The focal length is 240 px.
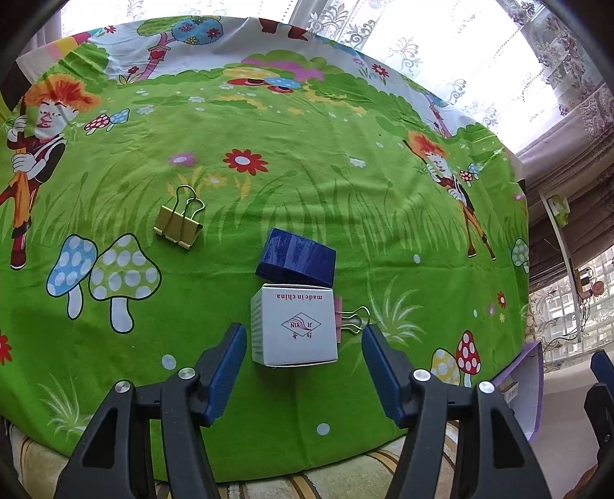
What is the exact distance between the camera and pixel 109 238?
0.132 m

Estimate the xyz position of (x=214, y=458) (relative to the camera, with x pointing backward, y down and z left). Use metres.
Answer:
(-0.108, 0.126, 0.058)

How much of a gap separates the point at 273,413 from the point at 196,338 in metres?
0.071

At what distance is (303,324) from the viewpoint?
0.394ft

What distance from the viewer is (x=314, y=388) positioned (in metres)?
0.148

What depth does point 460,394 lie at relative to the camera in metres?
0.061

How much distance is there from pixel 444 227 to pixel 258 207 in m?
0.240

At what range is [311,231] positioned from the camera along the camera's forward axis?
0.633 feet

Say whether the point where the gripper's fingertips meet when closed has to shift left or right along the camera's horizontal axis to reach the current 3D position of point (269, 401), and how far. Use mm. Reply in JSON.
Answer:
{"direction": "left", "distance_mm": 22}

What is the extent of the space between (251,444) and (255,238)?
0.485 feet

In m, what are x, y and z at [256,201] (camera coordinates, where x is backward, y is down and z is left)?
(-0.186, -0.052, 0.038)

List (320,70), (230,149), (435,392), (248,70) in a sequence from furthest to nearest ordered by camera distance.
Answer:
1. (320,70)
2. (248,70)
3. (230,149)
4. (435,392)

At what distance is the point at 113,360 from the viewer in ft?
0.349

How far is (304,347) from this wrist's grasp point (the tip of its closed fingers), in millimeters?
16

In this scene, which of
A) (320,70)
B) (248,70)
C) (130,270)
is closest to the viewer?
(130,270)

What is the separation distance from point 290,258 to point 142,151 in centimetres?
17.7

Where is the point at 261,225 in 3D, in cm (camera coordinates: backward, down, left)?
(-18.0, -3.1, 3.2)

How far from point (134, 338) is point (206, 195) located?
0.120 meters

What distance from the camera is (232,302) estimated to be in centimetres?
15.2

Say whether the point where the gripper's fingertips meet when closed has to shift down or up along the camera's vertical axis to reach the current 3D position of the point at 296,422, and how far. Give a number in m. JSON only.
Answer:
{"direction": "down", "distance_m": 0.072}

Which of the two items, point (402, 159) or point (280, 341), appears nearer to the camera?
point (280, 341)

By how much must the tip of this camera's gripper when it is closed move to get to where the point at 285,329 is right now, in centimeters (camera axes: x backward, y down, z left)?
(1.5, -0.3, 0.8)

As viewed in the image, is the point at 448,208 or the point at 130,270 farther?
the point at 448,208

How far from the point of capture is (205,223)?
0.164 m

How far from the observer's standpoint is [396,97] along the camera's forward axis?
1.242ft

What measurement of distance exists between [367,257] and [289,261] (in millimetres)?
85
